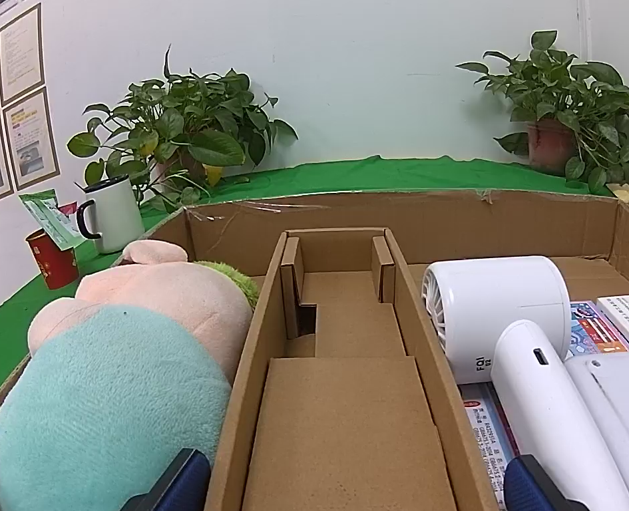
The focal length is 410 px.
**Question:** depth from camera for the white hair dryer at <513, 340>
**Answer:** ~5.9 in

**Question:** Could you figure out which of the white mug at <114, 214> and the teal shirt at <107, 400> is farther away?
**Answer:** the white mug

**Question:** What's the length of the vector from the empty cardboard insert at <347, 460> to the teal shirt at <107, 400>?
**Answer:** ~3.2 in

